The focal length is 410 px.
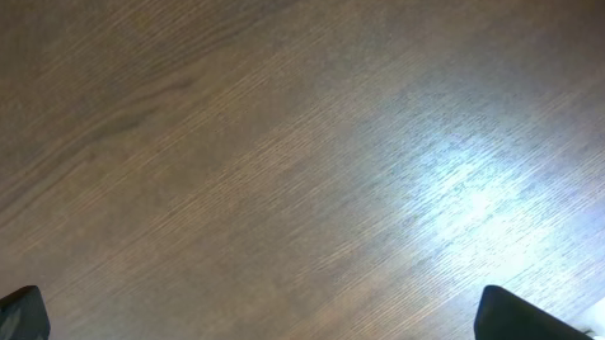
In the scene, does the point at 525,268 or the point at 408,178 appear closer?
the point at 408,178

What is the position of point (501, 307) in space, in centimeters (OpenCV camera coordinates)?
(4.1, 2.8, 9.0)

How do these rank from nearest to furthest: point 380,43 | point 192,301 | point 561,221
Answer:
point 380,43 < point 192,301 < point 561,221

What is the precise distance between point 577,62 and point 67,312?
47.1 cm

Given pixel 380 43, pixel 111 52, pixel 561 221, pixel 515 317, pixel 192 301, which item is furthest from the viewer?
pixel 561 221

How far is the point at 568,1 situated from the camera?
338mm

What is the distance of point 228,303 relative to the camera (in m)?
0.35

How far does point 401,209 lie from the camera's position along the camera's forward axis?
0.36m

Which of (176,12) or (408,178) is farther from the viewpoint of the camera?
(408,178)

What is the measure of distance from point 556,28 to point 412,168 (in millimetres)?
158

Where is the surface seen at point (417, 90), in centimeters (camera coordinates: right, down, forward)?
(9.1, -6.4, 33.6)

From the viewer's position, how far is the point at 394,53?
32.6 cm

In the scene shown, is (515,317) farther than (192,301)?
No

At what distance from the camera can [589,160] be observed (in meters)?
0.38

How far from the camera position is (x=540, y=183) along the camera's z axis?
37.3cm

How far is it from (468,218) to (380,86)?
5.54 inches

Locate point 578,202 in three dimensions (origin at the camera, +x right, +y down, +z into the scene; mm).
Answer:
(241, 28, 383)

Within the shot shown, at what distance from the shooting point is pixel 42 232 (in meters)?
0.32

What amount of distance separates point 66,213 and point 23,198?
0.114 feet

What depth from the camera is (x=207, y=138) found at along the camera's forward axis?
12.54 inches

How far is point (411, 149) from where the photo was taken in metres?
0.35

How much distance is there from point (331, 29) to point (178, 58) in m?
0.12

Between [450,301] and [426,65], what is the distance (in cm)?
21.2
